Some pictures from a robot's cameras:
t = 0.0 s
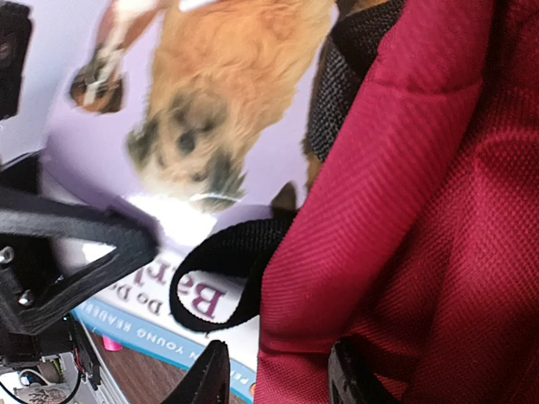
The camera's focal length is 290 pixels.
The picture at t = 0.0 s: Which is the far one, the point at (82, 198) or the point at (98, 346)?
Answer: The point at (98, 346).
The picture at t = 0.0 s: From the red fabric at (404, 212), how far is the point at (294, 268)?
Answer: 3.1 cm.
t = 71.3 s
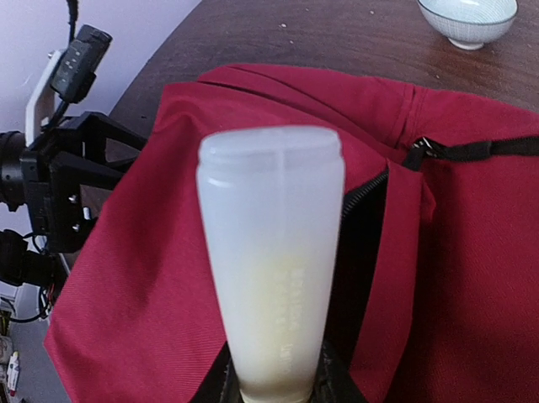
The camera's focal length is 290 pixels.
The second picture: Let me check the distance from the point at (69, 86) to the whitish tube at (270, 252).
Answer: 18.8 cm.
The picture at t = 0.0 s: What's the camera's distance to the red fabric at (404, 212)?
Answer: 5.8 cm.
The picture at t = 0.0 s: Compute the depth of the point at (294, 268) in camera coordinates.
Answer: 7.2 cm.
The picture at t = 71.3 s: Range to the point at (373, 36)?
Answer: 30.1 cm.
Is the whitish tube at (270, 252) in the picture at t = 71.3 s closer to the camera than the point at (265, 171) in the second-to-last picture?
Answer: Yes.
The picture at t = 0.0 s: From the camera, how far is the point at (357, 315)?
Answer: 7.5 cm.
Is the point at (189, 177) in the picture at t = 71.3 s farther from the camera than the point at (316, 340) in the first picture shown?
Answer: Yes.
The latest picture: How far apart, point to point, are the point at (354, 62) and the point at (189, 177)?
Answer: 24.6 cm.
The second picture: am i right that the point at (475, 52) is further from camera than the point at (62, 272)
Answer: No.
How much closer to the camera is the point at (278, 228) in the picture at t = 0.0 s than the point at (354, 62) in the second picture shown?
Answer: 20.8 cm.
